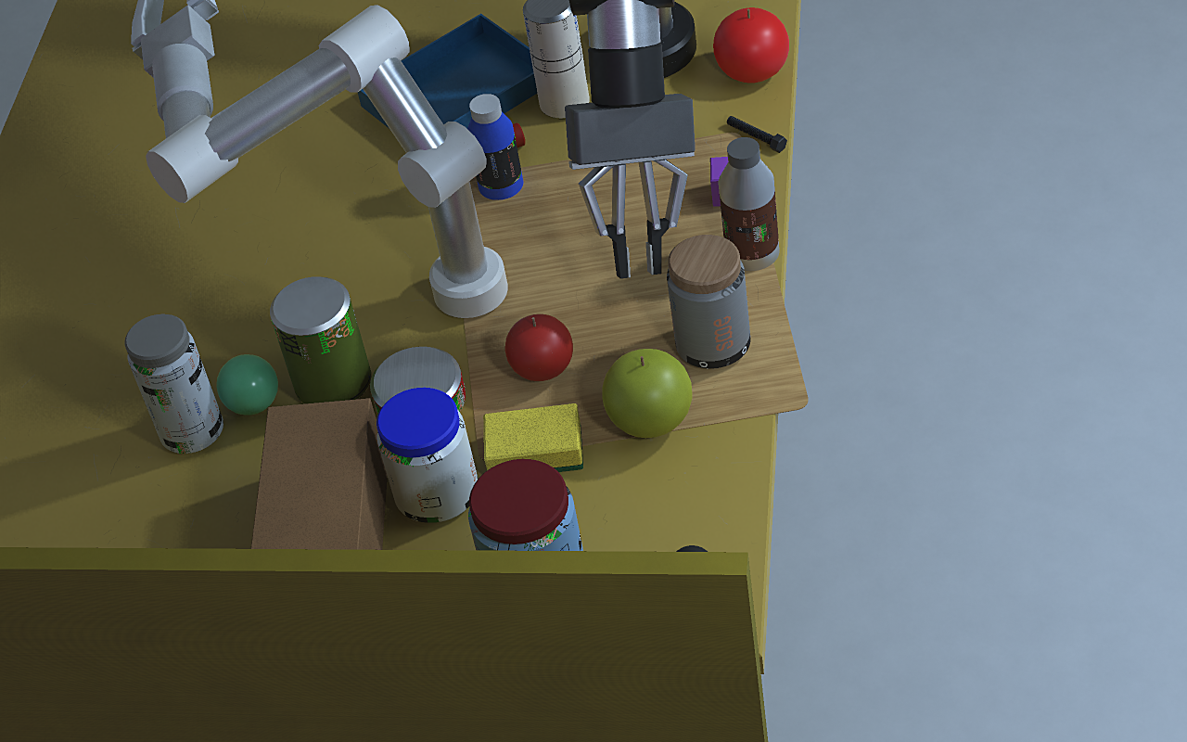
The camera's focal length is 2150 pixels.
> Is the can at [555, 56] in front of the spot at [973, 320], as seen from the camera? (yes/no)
Yes
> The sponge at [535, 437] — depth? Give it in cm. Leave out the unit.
192
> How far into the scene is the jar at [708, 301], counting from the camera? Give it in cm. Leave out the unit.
192
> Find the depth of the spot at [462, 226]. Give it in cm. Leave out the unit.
200
